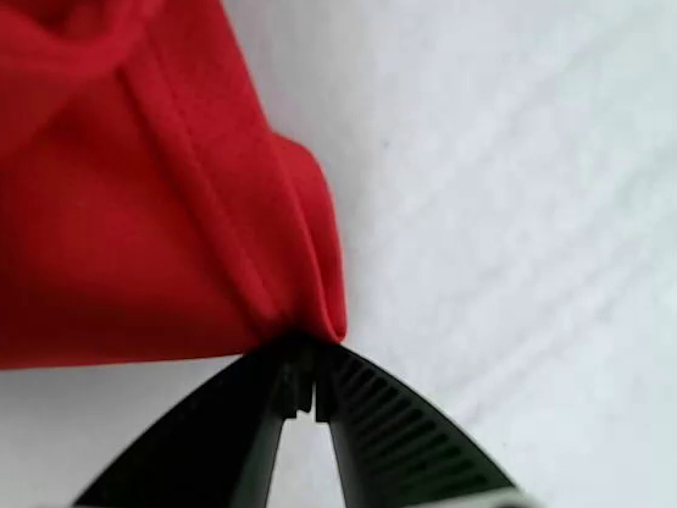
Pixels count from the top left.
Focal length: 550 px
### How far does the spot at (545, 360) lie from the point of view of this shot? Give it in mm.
About 197 millimetres.

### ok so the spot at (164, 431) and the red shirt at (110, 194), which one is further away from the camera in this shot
The red shirt at (110, 194).

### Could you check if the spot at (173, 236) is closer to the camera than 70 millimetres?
No.

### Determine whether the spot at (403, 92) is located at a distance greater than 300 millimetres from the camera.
No.

